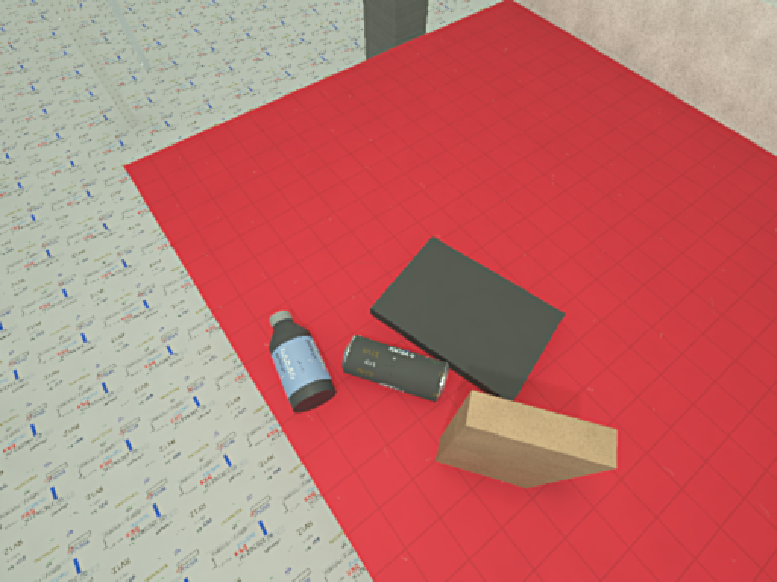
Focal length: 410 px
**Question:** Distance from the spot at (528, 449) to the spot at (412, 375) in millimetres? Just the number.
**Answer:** 205

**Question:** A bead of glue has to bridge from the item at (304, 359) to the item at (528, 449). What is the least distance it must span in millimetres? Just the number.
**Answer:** 142

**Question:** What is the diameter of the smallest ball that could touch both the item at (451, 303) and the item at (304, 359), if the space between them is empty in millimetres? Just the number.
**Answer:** 91

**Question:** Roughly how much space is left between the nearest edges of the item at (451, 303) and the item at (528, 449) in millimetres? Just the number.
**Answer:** 61

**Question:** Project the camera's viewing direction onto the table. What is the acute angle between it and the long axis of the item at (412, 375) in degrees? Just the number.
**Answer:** 73

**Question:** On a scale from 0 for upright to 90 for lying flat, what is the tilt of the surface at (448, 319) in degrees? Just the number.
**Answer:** 90

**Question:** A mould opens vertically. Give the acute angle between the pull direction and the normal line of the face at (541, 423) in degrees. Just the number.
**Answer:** 0

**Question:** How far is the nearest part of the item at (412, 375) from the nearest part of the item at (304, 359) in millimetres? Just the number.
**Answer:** 18

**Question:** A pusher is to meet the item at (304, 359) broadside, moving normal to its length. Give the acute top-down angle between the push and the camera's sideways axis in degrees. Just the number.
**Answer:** 27

